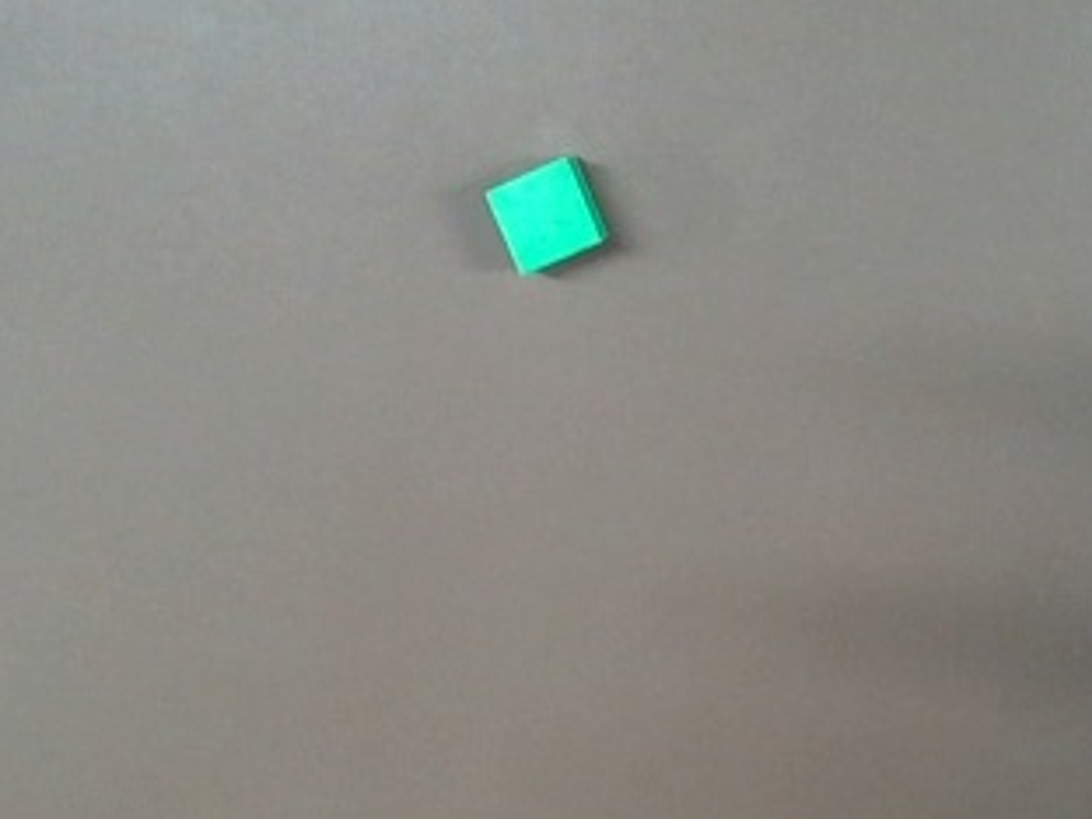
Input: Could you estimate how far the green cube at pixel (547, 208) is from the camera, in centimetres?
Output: 51.7
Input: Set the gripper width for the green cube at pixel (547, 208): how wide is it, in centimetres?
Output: 3.8
